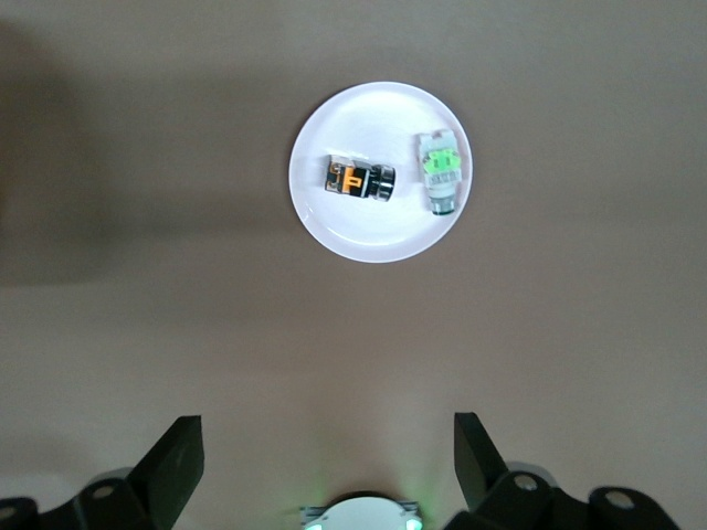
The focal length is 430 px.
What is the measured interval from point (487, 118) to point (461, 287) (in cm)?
19.3

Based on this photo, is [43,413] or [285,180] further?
[43,413]

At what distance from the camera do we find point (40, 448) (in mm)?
582

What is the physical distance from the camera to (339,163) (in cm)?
40.9

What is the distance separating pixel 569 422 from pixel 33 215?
0.733 metres

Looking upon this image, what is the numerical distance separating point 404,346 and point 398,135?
262 millimetres

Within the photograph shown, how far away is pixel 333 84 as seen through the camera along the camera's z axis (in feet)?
1.316

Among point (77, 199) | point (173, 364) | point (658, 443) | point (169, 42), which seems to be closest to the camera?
point (169, 42)

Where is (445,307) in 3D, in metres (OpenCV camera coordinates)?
(0.109, 0.050, 0.522)

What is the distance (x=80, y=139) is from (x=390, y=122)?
0.982ft

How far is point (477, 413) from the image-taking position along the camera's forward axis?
60.7 centimetres

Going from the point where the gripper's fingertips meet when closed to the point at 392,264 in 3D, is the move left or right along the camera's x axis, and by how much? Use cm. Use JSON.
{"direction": "right", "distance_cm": 5.3}

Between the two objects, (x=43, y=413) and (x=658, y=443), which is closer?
(x=43, y=413)

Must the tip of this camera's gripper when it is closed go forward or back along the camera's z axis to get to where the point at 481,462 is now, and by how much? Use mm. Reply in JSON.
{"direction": "back", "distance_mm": 48}

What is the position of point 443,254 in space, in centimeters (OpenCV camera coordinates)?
(10.0, -1.4, 48.9)

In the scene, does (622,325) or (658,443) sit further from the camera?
(658,443)

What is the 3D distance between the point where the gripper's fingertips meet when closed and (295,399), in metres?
0.430

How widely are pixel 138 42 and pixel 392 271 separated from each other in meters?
0.333

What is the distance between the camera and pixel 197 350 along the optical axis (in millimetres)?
526

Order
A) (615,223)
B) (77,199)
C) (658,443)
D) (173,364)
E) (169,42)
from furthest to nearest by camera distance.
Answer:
(658,443) > (173,364) > (615,223) > (77,199) > (169,42)

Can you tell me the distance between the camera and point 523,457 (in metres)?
0.656

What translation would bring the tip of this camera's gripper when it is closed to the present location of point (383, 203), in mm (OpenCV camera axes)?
(40, -126, 288)

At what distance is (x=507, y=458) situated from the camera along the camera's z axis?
65.5cm

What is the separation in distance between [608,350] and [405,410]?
284 millimetres

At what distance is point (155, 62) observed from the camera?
38.3cm

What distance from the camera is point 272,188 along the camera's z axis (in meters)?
0.442

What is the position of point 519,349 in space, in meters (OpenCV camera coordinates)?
(0.214, 0.108, 0.559)
